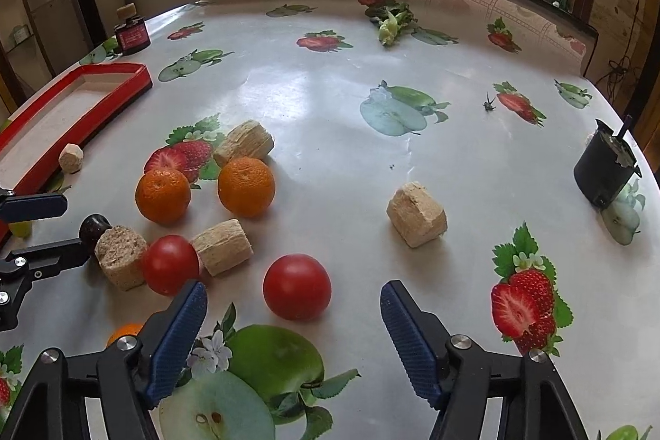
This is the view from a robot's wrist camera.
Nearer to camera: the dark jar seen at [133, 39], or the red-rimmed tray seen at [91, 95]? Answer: The red-rimmed tray.
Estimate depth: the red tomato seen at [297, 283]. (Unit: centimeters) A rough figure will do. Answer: 13 centimeters.
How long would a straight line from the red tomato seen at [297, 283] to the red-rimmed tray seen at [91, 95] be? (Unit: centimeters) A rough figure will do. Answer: 39 centimeters.
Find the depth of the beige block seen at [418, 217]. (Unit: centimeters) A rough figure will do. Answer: 14 centimeters.
